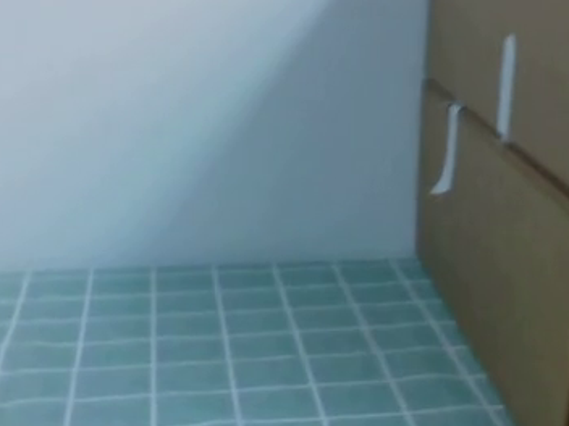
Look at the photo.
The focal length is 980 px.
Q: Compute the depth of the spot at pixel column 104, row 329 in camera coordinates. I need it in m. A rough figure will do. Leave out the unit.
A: 0.63
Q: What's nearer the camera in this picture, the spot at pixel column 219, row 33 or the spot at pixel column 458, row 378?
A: spot at pixel column 458, row 378
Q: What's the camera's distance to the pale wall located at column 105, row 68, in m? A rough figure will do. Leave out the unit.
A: 0.69
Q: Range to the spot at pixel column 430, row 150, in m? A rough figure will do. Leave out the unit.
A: 0.69
